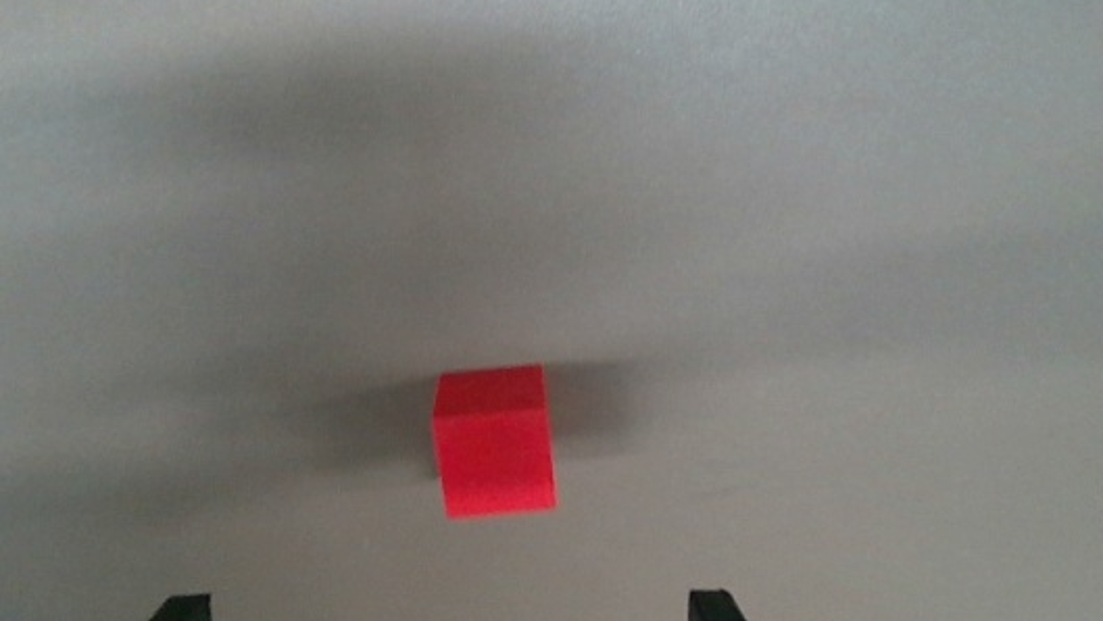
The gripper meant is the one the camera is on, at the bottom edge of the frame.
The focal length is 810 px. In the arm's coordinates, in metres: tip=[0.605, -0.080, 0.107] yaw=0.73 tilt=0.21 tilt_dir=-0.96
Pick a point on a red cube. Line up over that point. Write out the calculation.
Red cube: at (497, 438)
Going straight down, the gripper lands at: (472, 423)
Error right in the picture ≈ 0.007 m
Error up in the picture ≈ -0.005 m
Picture right, in the arm's axes = (cos(yaw), sin(yaw)) = (cos(0.73), sin(0.73)) = (0.745, 0.667)
Picture up, in the arm's axes = (-sin(yaw), cos(yaw)) = (-0.667, 0.745)
Move = error right × picture right + error up × picture up = 0.007 × (0.745, 0.667) + (-0.005) × (-0.667, 0.745) = (0.009, 0.001) m
Goal = tip + move = (0.605, -0.080) + (0.009, 0.001) = (0.614, -0.079) m
Distance to move = √(0.009² + 0.001²) = 0.009 m
Lined up before moving (within 0.02 m)? 0.009 < 0.02, so yes
